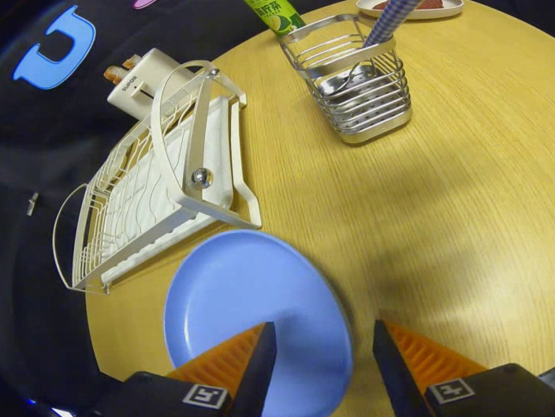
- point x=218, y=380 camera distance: 77 mm.
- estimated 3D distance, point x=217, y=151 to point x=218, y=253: 146 mm.
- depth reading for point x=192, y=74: 497 mm.
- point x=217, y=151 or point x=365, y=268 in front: Point x=365, y=268.
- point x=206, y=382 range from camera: 74 mm.
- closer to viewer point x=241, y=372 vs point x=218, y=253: Point x=241, y=372.
